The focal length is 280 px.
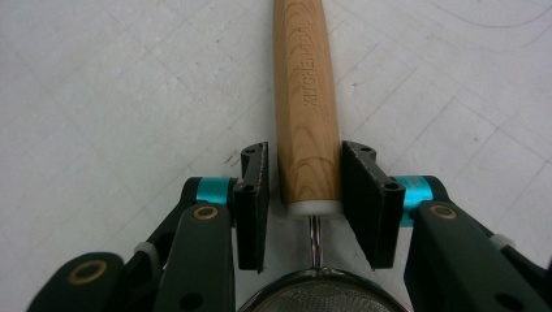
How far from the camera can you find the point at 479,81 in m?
0.12

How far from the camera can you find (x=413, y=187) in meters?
0.07

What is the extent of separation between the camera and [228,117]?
121 millimetres

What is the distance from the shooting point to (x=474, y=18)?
0.405 ft

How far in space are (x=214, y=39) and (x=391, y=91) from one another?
8.4cm

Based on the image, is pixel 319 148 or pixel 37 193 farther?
pixel 37 193

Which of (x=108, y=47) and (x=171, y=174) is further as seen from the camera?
(x=108, y=47)

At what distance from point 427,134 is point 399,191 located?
0.06 metres

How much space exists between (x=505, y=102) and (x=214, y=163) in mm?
119

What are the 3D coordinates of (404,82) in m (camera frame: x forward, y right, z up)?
(0.118, 0.054, 0.031)

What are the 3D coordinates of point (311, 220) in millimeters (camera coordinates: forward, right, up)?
(87, 11, -20)

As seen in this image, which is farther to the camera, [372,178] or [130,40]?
[130,40]

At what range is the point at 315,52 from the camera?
0.11m

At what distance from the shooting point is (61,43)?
14.4 centimetres

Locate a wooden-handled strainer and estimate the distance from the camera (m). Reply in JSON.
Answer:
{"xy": [306, 98], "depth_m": 0.100}

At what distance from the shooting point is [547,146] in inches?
4.11

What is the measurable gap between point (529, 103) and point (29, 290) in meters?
0.21

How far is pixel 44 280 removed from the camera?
10.9 centimetres
